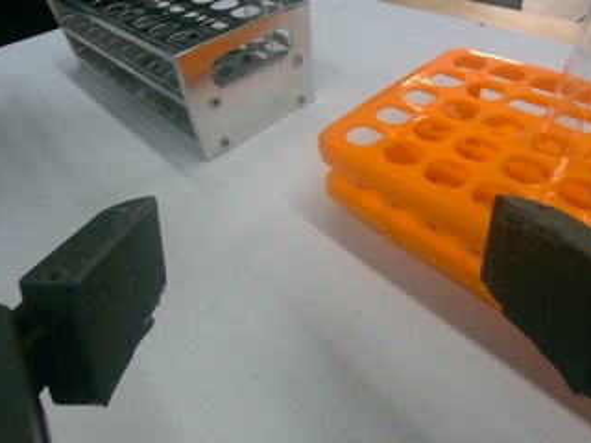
Prompt: Between the point at 558,299 and the point at 340,65, which is at greater depth? Tell me briefly.
Response: The point at 340,65 is more distant.

Prompt: Between the point at 63,111 and the point at 143,259, which is at greater depth? Tell me briefly.
Response: The point at 63,111 is more distant.

Prompt: Between the point at 259,275 and the point at 501,227, which is at greater depth? Tell me briefly.
Response: The point at 259,275 is more distant.

Prompt: please estimate depth for the point at 24,257
[metres] Roughly is fine. Tell me briefly.
Response: Looks like 0.23m.

Prompt: If I drew a straight line from the point at 24,257 to the point at 143,259, how long would it be? [metres] Roughly is fine. Tell me briefly.
Response: The distance is about 0.18m.

